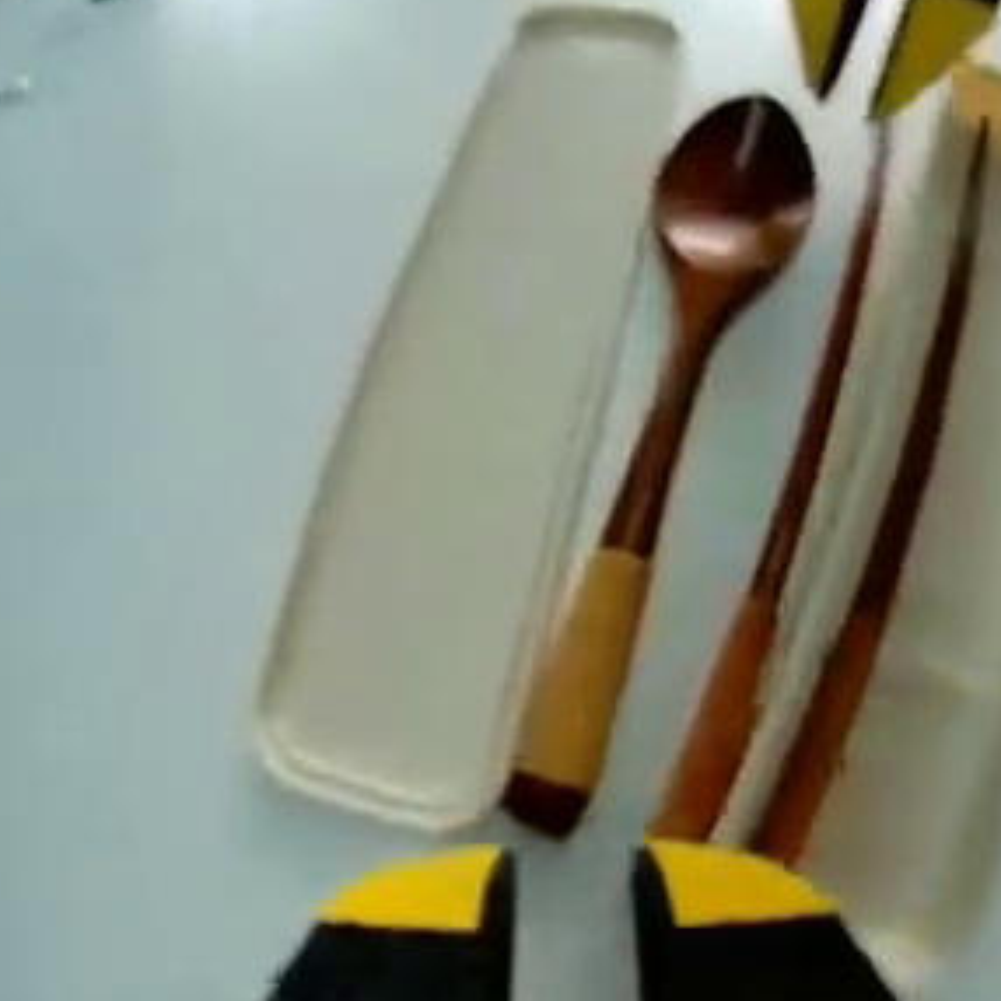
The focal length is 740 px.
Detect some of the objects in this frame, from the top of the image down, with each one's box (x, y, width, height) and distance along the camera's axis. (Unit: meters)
1. beige cutlery case: [256, 7, 426, 826], 0.145 m
2. wooden spoon: [500, 98, 316, 738], 0.162 m
3. wooden spoon: [749, 122, 241, 746], 0.128 m
4. wooden spoon: [651, 126, 238, 718], 0.134 m

